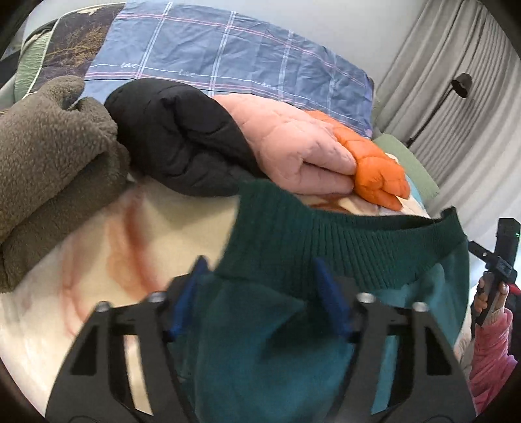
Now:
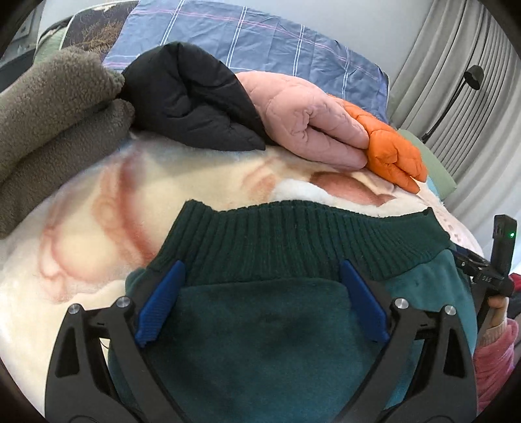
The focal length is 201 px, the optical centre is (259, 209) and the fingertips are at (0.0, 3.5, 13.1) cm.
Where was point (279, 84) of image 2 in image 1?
[272, 120]
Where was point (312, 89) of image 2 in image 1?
[304, 125]
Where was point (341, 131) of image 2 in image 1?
[331, 164]
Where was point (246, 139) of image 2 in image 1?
[242, 184]
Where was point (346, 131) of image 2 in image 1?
[336, 163]
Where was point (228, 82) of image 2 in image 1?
[224, 124]
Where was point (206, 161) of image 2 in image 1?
[208, 209]
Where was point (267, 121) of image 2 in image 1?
[261, 161]
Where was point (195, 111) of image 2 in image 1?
[194, 163]
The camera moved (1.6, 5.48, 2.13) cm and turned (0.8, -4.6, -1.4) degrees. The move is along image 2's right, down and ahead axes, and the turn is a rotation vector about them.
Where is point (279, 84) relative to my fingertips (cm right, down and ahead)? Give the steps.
Same point in image 1: (272, 120)
Lens distortion: too large to triangulate
Estimated depth ≈ 25.2 cm
Right of the camera ≈ 2.9 cm
Down from the camera ≈ -18.3 cm
From the fingertips = (right, down, depth) - fingertips = (2.9, -18.3, 25.2) - (0.0, 3.5, 13.1) = (2.9, -21.8, 12.1) cm
Between the fingers? no
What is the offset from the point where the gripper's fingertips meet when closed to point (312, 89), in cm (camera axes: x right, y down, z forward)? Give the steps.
Same point in image 1: (304, 125)
Lens distortion: too large to triangulate
Estimated depth ≈ 23.5 cm
Right of the camera ≈ 7.3 cm
Down from the camera ≈ -16.6 cm
From the fingertips = (right, down, depth) - fingertips = (7.3, -16.6, 23.5) - (0.0, 3.5, 13.1) = (7.3, -20.1, 10.4) cm
Between the fingers? no
